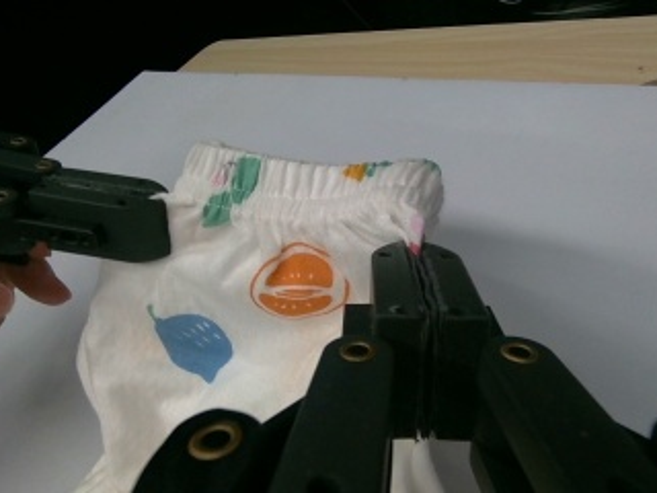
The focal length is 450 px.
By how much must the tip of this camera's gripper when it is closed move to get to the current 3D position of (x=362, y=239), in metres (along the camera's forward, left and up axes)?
(0.008, 0.009, 0.008)

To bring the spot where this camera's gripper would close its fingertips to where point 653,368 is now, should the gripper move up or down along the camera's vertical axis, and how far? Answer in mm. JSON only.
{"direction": "down", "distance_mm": 30}

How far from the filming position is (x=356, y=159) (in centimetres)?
25.6

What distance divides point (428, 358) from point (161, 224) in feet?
0.356

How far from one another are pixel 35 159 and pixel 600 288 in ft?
0.691

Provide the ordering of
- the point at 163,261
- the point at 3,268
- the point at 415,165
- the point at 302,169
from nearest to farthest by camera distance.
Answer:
the point at 415,165 → the point at 302,169 → the point at 163,261 → the point at 3,268

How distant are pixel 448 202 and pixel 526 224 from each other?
0.128 feet

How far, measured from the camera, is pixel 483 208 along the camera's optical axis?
19.1 centimetres

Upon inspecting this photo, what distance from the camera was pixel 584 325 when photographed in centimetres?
14.0

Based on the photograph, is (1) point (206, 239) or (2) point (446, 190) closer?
(1) point (206, 239)

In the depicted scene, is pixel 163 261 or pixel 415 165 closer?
pixel 415 165

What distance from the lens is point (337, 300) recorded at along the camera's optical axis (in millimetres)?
134

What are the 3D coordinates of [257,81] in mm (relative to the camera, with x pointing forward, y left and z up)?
(396, 61, 145)

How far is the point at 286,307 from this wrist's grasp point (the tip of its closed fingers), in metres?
0.046

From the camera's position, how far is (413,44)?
0.362 meters

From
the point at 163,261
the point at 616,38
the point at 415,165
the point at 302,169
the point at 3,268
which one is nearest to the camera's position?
the point at 415,165

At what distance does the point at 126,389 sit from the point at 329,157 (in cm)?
16.4

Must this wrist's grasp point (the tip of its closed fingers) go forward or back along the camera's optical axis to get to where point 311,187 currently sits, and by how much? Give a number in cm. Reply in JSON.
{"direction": "forward", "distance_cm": 2.5}

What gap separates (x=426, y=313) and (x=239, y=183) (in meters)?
0.091

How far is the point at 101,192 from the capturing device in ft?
0.494

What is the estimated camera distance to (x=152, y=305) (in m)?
0.168

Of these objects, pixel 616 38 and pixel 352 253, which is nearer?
pixel 352 253

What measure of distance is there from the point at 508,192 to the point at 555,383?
0.480 ft

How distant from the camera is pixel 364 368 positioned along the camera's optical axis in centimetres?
6.4

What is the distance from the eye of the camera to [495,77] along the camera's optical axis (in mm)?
286

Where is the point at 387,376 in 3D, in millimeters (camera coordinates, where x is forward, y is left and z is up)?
(62, -8, -18)

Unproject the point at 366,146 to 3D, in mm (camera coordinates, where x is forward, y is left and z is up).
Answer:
(260, -23, 58)
